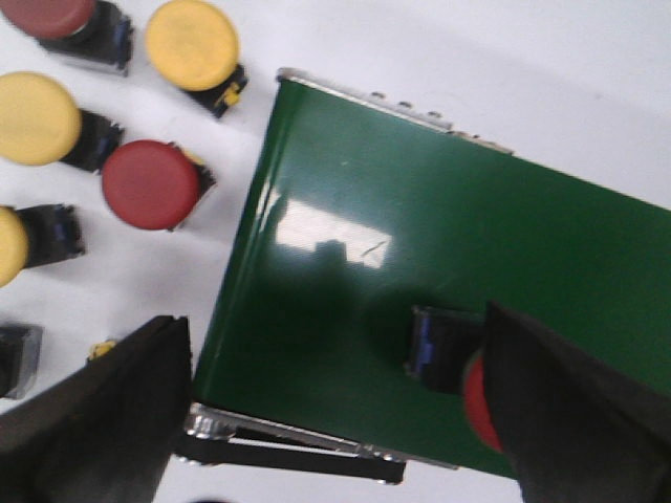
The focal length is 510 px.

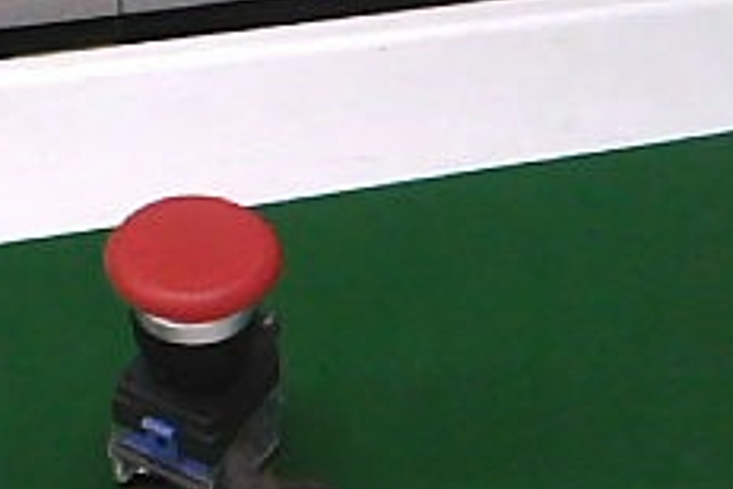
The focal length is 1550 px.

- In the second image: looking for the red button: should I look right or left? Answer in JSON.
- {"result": "left"}
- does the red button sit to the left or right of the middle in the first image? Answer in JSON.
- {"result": "left"}
